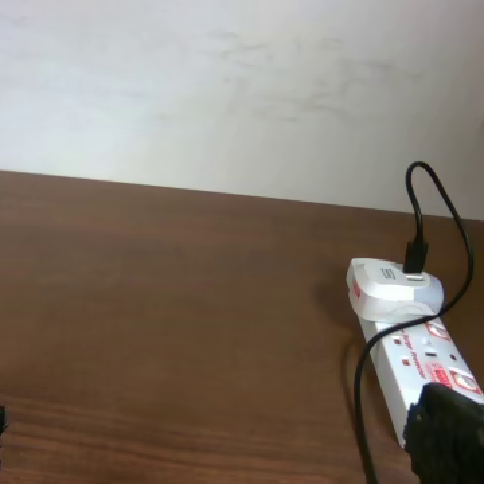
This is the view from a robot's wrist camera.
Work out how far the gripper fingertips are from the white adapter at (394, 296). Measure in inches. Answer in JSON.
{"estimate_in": 11.5}
